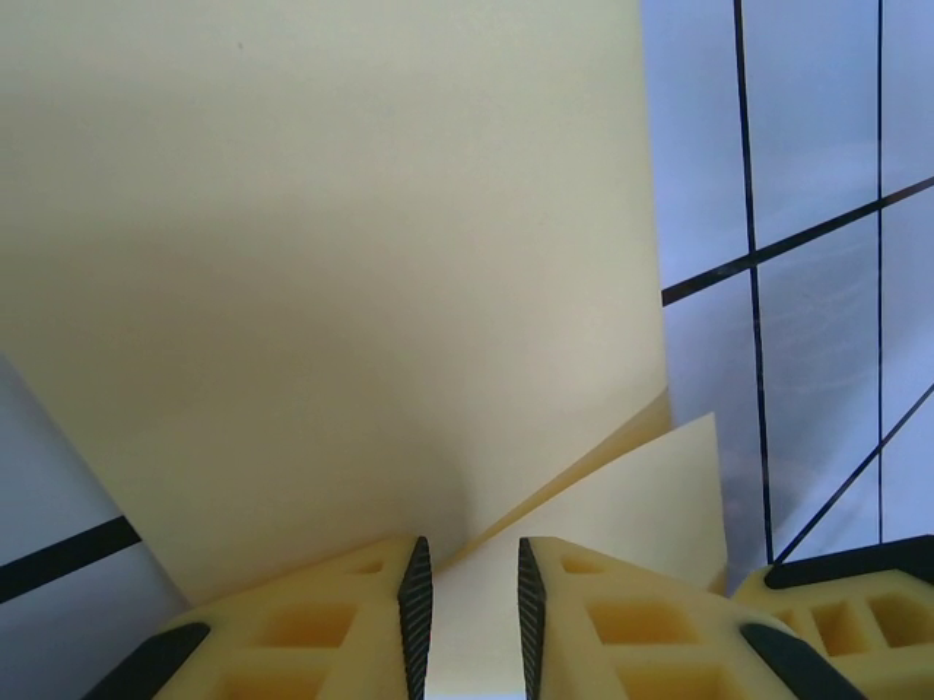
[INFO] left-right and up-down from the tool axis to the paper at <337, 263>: left 1.9 cm / up 4.7 cm
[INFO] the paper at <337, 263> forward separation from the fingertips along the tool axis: 1.0 cm
